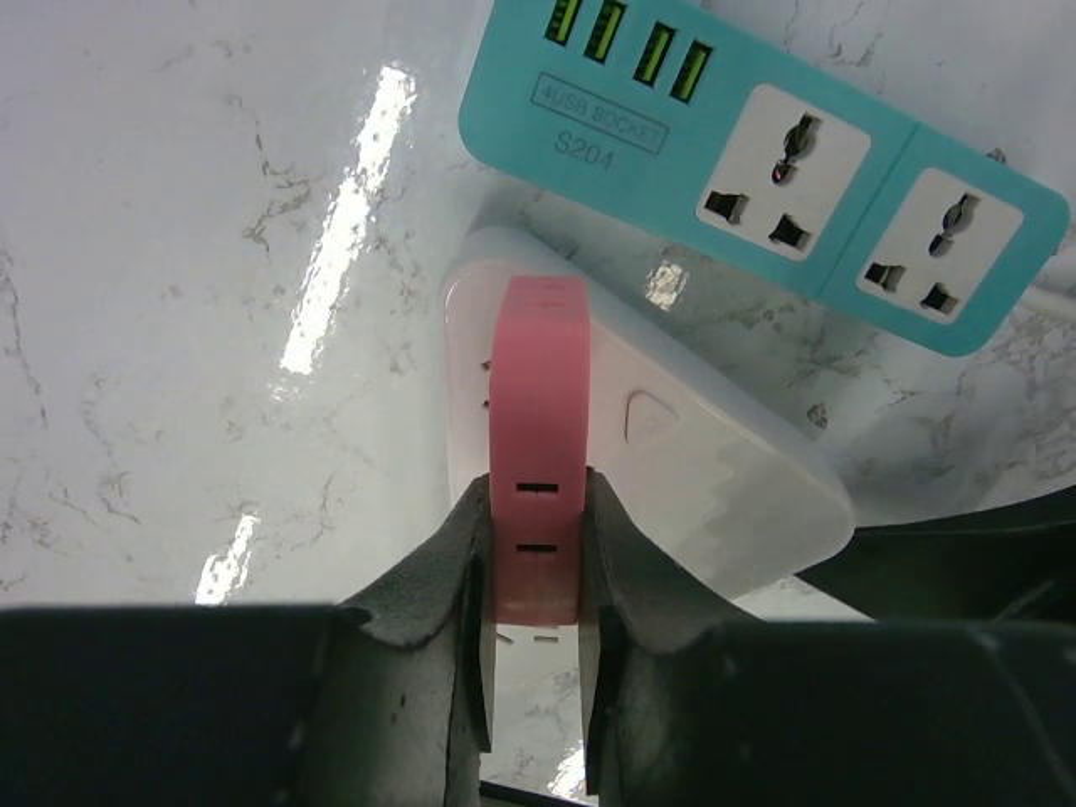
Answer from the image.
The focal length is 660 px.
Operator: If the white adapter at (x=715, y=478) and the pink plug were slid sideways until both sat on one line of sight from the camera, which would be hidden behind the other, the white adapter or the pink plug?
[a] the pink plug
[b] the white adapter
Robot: [b]
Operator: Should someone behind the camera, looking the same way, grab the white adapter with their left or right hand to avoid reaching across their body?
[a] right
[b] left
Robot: [a]
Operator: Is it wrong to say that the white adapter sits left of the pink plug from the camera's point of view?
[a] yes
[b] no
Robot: [a]
